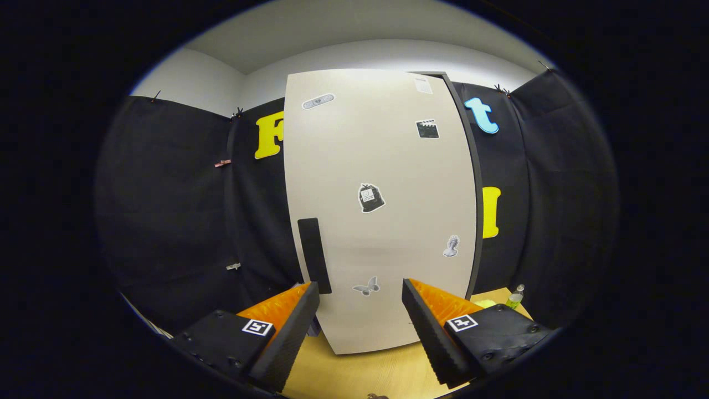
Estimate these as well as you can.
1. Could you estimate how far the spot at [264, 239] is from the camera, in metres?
Around 0.914 metres.
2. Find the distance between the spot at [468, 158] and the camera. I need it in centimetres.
Around 29.4 centimetres.
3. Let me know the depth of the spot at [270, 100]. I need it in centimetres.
93.7 centimetres, roughly.
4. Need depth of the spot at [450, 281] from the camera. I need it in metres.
The camera is 0.324 metres from the spot at [450, 281].
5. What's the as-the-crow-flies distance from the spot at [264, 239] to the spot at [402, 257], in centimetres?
About 85.6 centimetres, straight-line.
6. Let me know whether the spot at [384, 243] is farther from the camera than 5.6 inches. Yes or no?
Yes.
